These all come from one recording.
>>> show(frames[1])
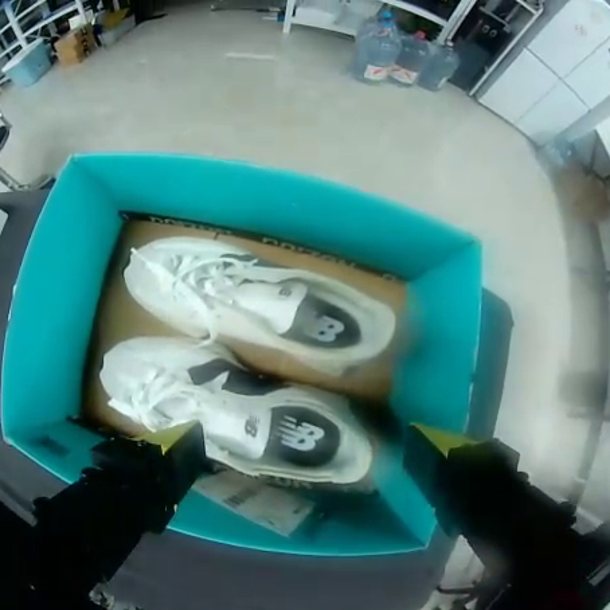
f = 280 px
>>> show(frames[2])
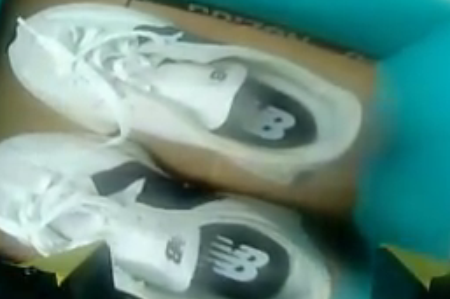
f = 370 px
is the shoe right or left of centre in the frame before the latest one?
left
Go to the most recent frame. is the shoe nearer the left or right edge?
left
